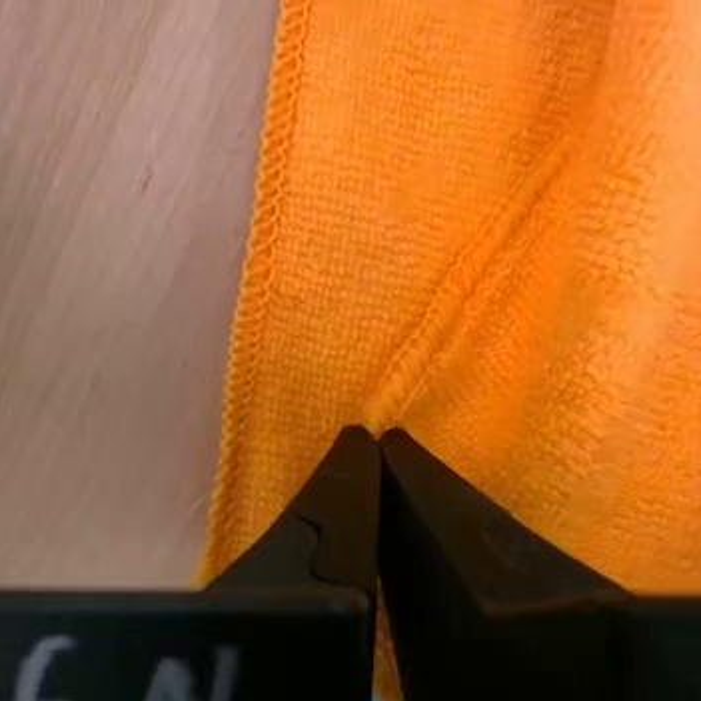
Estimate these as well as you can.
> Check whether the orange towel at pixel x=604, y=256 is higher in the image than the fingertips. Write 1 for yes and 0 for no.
1
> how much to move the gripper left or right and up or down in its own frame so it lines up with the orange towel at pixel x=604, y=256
right: 35 millimeters and up: 35 millimeters
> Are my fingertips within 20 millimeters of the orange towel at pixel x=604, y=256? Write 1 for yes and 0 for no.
0
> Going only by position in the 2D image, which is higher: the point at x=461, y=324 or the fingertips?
the point at x=461, y=324
